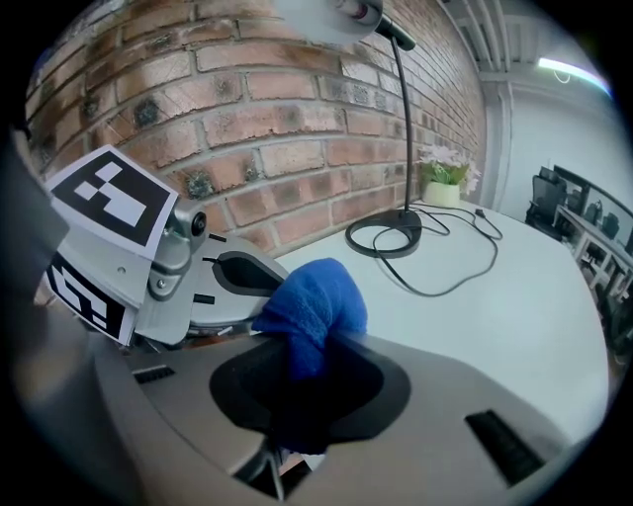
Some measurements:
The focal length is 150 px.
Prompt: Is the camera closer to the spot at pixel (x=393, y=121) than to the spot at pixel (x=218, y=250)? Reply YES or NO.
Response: NO

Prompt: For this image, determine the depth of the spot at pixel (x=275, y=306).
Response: ~90 millimetres

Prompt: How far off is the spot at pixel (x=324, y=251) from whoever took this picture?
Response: ~272 millimetres

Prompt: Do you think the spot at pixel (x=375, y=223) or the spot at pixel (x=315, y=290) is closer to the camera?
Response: the spot at pixel (x=315, y=290)

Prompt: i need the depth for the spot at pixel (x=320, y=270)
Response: ~115 millimetres

